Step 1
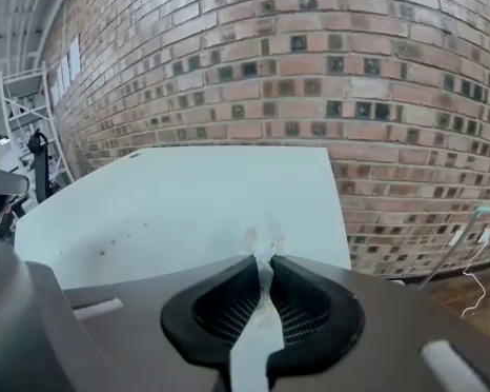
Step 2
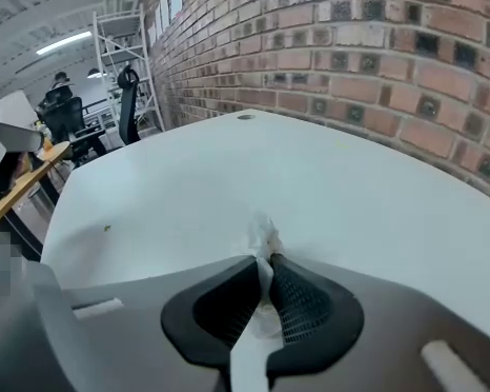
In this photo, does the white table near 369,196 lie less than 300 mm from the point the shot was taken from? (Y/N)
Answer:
Y.
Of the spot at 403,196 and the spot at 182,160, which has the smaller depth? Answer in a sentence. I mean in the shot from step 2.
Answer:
It looks like the spot at 403,196 is nearer.
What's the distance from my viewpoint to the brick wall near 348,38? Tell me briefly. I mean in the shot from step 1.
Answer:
227 mm, roughly.
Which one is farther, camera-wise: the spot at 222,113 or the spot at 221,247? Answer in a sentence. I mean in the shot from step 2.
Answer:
The spot at 222,113 is more distant.
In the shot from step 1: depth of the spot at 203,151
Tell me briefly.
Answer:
Roughly 495 mm.
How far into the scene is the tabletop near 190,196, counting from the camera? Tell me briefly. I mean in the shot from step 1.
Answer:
Around 267 mm.
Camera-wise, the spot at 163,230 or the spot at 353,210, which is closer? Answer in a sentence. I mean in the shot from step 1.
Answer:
The nearer one is the spot at 163,230.
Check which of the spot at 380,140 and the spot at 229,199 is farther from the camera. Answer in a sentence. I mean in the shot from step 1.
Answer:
I'd go with the spot at 380,140.
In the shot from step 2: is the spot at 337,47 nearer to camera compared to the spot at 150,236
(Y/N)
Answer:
N.
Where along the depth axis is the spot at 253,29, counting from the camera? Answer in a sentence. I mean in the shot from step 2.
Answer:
The spot at 253,29 sits about 349 mm away.
